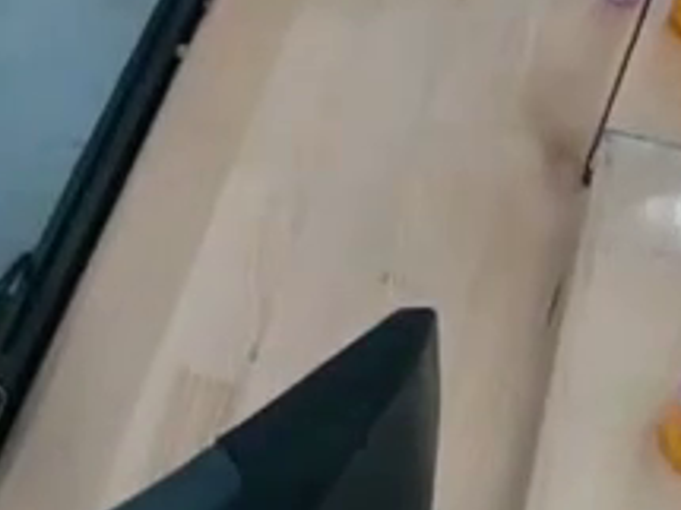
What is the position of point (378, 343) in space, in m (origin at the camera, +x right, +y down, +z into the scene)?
(0.004, 0.008, 0.097)

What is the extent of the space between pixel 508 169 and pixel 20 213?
104.4 cm

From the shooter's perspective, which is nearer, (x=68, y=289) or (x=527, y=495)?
(x=527, y=495)

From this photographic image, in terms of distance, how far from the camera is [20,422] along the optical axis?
524 millimetres

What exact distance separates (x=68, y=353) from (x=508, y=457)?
0.22 m

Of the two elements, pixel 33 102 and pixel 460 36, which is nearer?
pixel 460 36

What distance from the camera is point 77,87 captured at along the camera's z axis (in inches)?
61.31

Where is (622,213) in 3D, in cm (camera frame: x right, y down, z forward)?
(14.2, -2.0, 50.1)

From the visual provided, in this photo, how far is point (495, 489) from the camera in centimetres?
49.3

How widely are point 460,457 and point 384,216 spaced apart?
0.14 m

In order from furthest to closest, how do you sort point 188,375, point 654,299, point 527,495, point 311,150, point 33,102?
point 33,102 > point 311,150 > point 188,375 > point 654,299 > point 527,495

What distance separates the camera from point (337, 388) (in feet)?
0.29

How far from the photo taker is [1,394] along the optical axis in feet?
1.67

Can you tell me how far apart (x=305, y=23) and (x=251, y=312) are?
18.2cm

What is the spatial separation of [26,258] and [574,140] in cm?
29.4

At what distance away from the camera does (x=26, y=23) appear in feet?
5.29

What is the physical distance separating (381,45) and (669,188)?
19.5cm

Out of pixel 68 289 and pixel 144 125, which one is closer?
pixel 68 289

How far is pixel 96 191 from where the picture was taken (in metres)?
0.57

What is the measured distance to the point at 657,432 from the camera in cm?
45.4

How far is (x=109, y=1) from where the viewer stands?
1.62 m

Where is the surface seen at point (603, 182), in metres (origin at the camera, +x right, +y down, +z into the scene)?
(0.134, -0.037, 0.509)

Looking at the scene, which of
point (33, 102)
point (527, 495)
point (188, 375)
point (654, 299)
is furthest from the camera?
point (33, 102)
